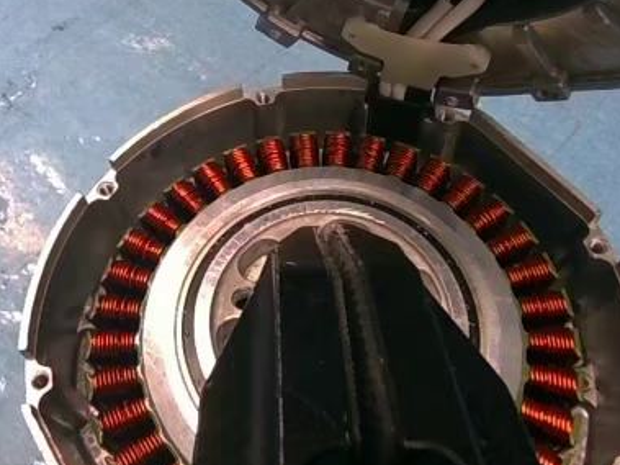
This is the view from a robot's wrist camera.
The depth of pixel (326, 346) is 0.069 metres.
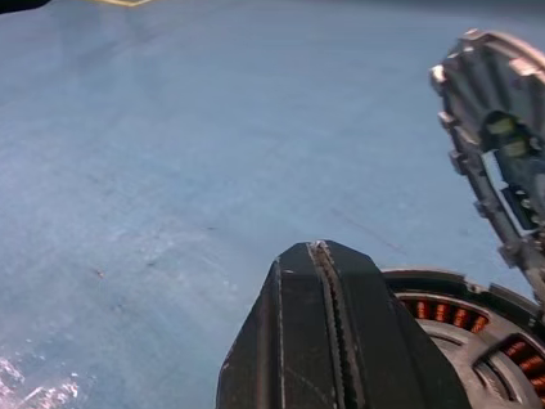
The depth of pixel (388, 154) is 0.295 metres.
